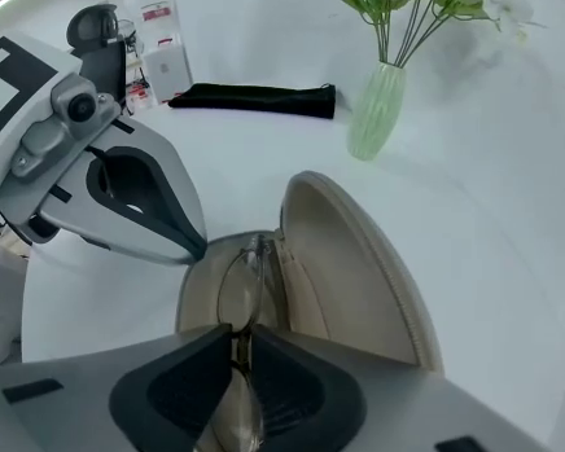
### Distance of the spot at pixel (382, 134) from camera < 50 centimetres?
Yep.

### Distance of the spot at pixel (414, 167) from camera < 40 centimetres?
Yep.

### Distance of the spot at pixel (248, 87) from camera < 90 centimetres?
Yep.

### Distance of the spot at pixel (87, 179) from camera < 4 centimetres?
Nope.

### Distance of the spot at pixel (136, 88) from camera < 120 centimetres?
Nope.

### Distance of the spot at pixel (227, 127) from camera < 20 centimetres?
Nope.

